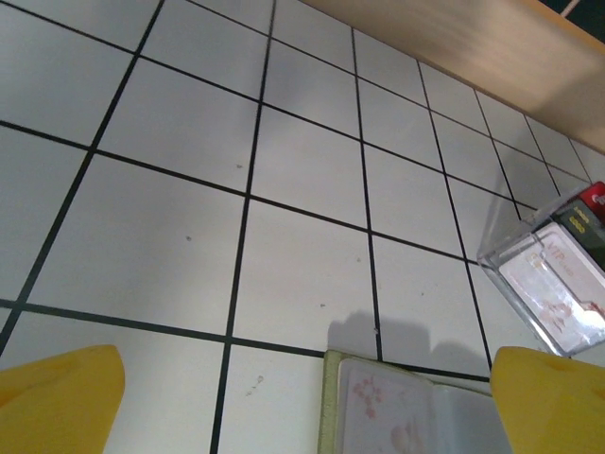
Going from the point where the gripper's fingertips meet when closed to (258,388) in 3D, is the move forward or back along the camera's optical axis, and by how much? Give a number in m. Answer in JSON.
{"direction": "forward", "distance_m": 0.105}

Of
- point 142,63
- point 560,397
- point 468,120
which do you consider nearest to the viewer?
point 560,397

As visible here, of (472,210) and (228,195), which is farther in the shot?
(472,210)

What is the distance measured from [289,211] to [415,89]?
0.910ft

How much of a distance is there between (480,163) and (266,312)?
0.328 m

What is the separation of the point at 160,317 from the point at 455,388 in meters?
0.195

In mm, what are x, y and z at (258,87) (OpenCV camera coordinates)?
(-37, -122, 323)

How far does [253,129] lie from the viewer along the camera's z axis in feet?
0.967

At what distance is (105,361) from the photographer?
0.286 ft

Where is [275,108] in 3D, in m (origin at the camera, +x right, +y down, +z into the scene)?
(-0.021, -0.103, 0.318)

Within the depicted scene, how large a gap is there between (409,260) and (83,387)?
0.835 ft

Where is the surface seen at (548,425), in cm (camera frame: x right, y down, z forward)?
(5.0, 3.9, 7.4)

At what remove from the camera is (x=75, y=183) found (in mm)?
211

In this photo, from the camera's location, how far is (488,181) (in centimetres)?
41.2

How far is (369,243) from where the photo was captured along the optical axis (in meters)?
0.286

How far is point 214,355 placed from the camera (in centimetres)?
19.7

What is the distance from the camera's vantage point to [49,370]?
3.04 inches

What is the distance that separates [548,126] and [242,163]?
22.91 inches

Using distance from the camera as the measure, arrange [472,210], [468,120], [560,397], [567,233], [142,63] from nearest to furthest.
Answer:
[560,397] → [142,63] → [567,233] → [472,210] → [468,120]

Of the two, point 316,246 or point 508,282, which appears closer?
point 316,246

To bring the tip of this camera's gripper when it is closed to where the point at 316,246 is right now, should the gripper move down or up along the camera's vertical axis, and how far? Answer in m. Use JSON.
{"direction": "up", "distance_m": 0.022}

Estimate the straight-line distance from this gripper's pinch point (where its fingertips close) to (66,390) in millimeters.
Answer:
52

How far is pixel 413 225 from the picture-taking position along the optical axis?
1.046ft

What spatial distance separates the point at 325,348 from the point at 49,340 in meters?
0.144

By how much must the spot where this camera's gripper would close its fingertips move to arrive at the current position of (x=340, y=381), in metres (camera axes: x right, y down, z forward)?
(0.022, 0.054, 0.122)

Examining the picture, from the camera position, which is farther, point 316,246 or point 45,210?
point 316,246

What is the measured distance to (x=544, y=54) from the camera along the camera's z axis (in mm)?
520
